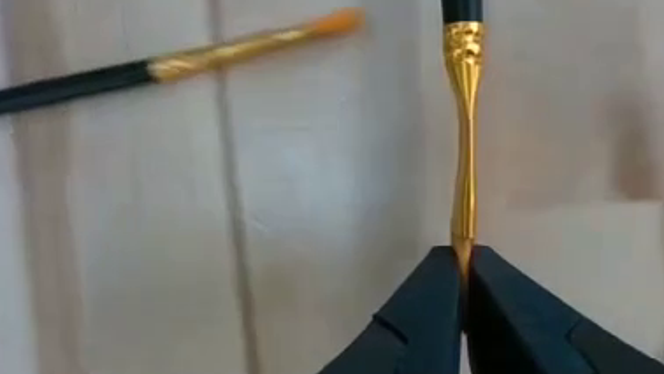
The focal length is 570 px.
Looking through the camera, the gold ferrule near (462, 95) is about 4.2 in away.
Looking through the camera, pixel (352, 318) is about 4.6 in away.
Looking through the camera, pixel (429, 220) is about 4.5 in away.
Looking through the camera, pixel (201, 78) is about 4.8 in away.
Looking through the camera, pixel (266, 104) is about 4.7 in away.
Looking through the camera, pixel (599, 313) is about 4.3 in away.
